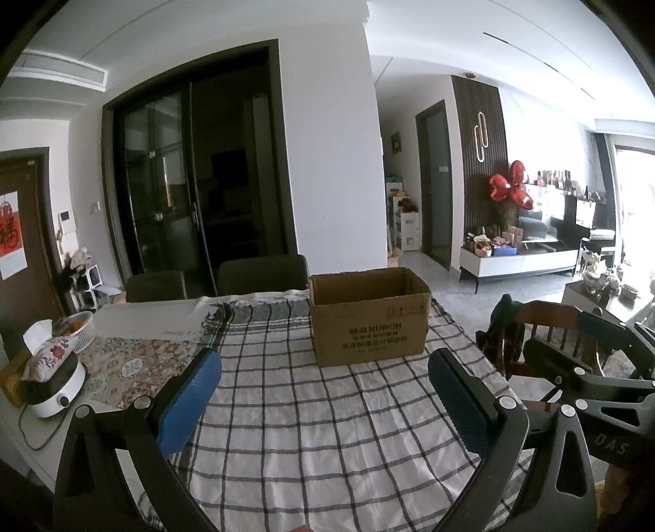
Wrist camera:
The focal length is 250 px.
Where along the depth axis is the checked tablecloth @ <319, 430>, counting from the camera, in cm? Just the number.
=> 35.1
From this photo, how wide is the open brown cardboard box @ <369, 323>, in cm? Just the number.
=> 22.8
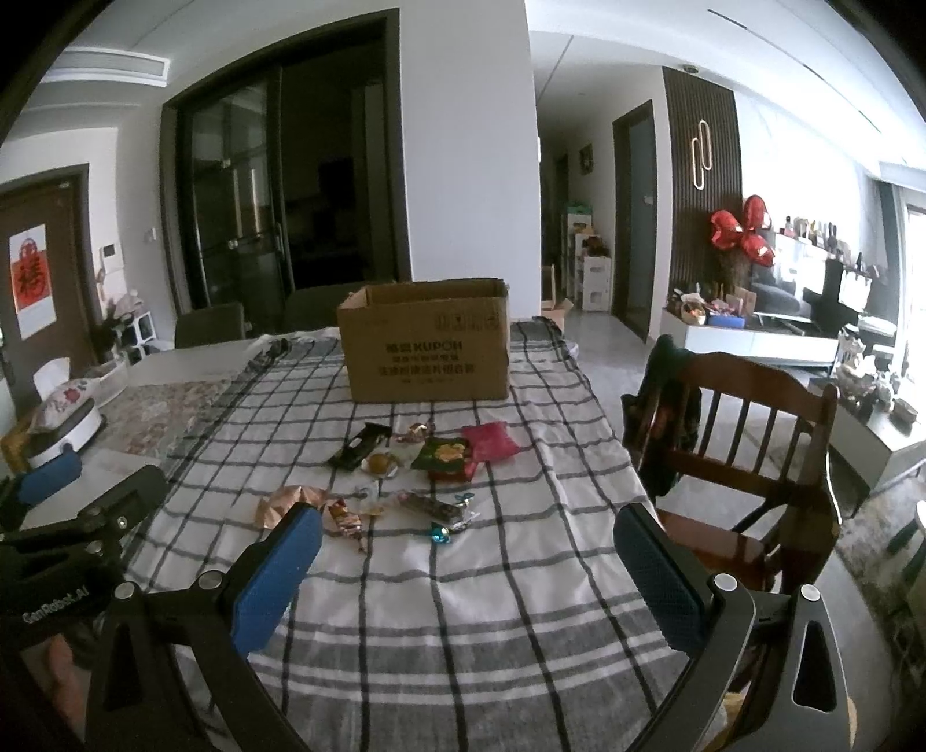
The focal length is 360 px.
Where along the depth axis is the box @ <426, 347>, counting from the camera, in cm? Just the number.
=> 47.0
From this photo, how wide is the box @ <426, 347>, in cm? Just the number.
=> 22.9
